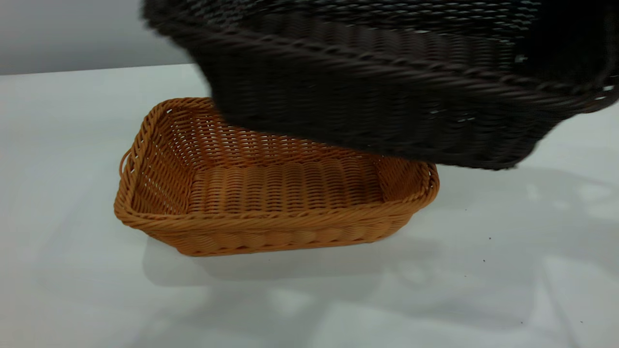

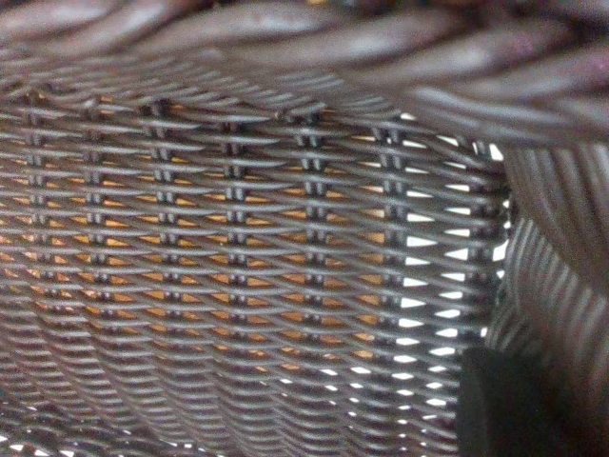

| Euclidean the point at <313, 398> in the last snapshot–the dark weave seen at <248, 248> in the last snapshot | 5.8 centimeters |
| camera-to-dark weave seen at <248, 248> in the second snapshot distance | 19.8 centimeters |
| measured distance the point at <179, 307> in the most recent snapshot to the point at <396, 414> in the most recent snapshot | 8.5 centimeters |
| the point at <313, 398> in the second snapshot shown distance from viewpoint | 20.5 centimeters |
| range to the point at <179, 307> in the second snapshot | 21.2 centimeters |
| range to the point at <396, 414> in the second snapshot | 19.3 centimeters |
